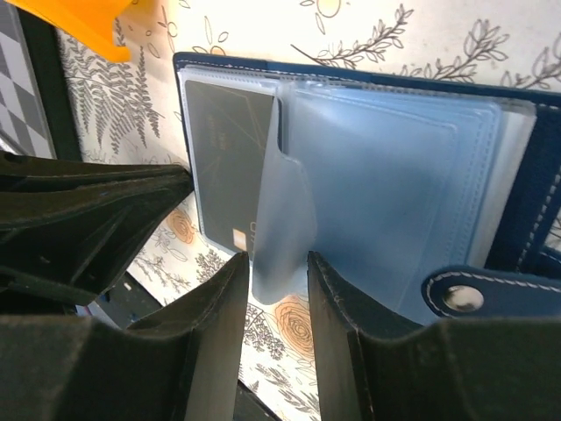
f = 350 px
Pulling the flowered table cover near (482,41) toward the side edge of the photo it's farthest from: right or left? left
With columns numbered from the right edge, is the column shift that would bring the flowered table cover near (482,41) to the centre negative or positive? positive
